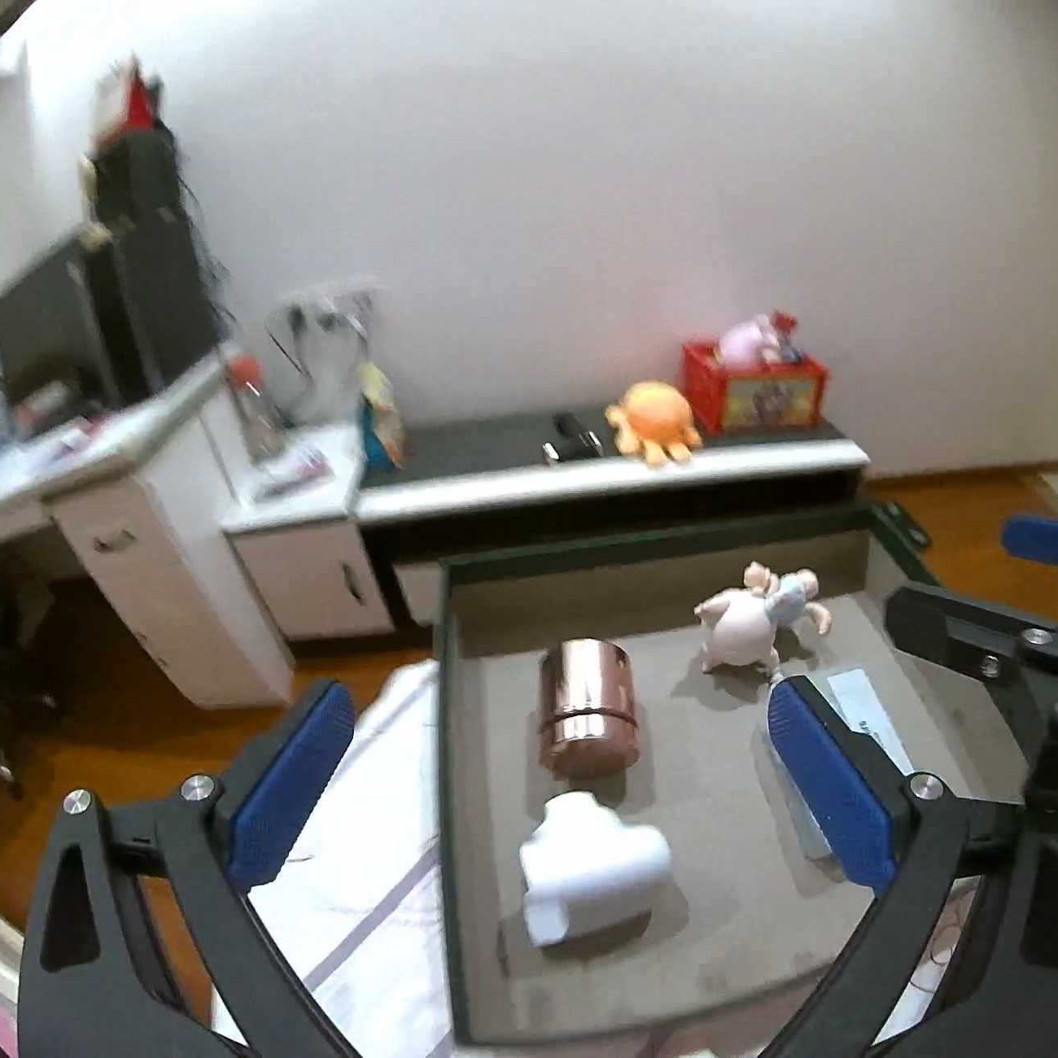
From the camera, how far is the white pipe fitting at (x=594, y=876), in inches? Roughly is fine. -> 6 in.
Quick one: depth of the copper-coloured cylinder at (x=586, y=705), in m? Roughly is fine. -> 0.21 m.
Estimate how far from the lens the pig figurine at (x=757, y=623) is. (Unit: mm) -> 235 mm.
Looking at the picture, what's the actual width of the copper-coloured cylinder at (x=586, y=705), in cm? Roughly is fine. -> 4 cm.
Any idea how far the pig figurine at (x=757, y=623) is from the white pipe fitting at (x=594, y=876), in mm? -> 147 mm.
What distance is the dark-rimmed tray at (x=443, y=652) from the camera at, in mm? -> 224 mm.
